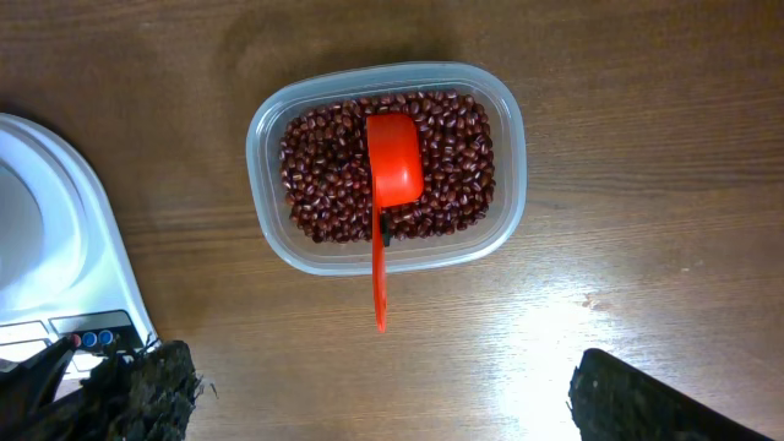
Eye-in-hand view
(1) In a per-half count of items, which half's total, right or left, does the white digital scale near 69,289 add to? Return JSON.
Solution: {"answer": "left"}
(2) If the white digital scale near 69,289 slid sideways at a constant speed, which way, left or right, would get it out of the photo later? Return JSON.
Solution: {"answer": "right"}
